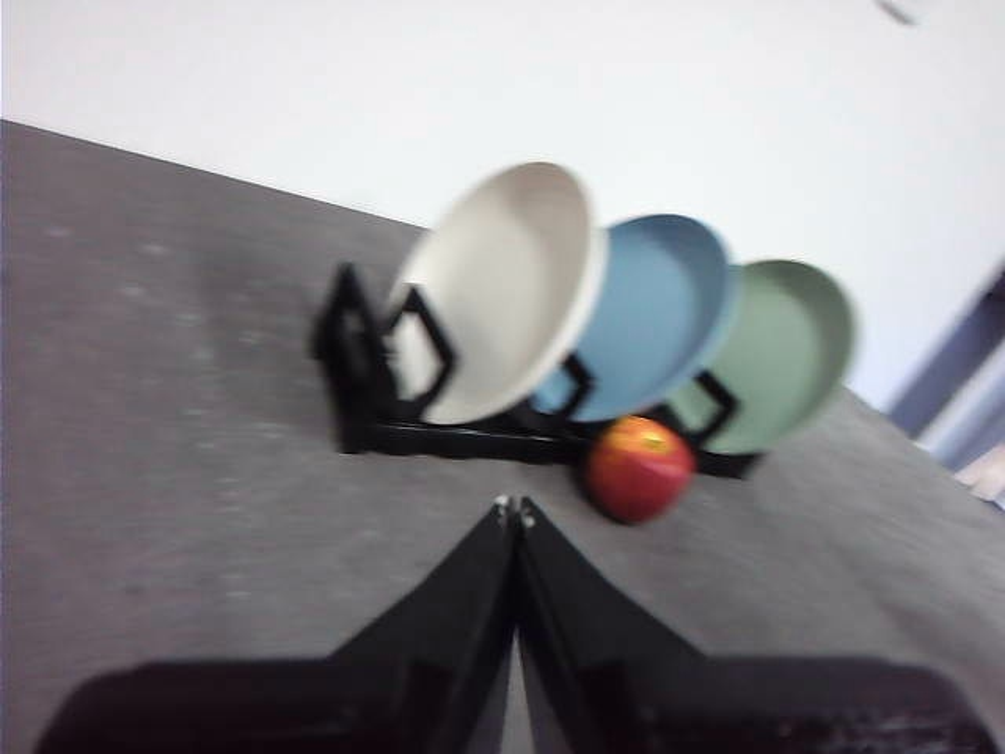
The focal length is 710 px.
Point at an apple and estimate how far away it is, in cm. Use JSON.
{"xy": [639, 467], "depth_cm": 49.7}
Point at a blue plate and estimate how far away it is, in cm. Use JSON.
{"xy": [661, 318], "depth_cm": 57.3}
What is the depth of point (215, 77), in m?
0.680
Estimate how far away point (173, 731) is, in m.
0.052
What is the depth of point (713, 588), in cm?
51.2
